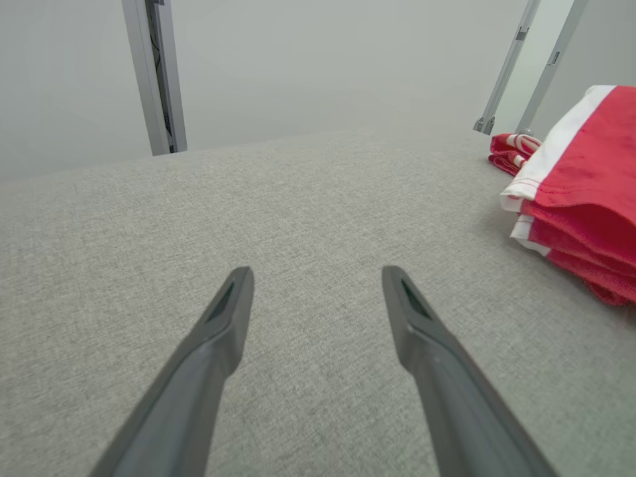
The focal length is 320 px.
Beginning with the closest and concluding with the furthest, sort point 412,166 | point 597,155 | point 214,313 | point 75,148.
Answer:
point 214,313
point 597,155
point 412,166
point 75,148

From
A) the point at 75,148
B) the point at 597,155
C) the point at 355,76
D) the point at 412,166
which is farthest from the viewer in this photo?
the point at 355,76

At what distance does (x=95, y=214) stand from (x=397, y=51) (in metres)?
0.769

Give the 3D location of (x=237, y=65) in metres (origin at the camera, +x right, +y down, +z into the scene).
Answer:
(-0.143, -0.309, 0.593)

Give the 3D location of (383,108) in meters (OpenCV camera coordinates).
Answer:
(0.169, -0.333, 0.846)

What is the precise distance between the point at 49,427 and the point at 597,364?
0.257 metres

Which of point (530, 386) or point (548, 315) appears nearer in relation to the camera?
point (530, 386)

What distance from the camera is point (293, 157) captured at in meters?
0.332

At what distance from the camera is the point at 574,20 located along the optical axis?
66.0 cm

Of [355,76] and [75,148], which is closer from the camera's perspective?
[75,148]

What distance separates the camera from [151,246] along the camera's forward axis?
0.193 m

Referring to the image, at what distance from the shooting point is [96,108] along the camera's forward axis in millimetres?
494

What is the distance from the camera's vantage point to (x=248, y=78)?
2.020 feet

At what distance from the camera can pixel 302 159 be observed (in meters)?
0.327

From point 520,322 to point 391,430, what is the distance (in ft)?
0.357

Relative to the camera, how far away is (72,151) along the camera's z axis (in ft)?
1.645

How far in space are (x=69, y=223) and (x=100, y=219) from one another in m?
0.019

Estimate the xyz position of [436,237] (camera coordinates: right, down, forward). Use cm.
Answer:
(8.8, -0.1, 23.7)

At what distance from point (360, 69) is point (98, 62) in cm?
50.8

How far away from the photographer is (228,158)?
31.3 cm

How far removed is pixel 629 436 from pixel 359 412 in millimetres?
134

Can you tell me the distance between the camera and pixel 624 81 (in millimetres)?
623

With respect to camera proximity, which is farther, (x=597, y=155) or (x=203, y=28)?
(x=203, y=28)
